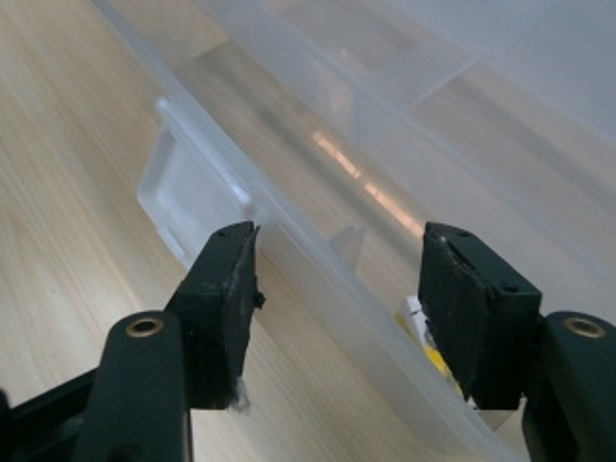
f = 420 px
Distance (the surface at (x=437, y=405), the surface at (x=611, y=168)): 0.237 m
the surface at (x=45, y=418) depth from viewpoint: 0.062 m
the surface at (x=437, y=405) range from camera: 0.117 m
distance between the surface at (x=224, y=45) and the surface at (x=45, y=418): 0.306 m
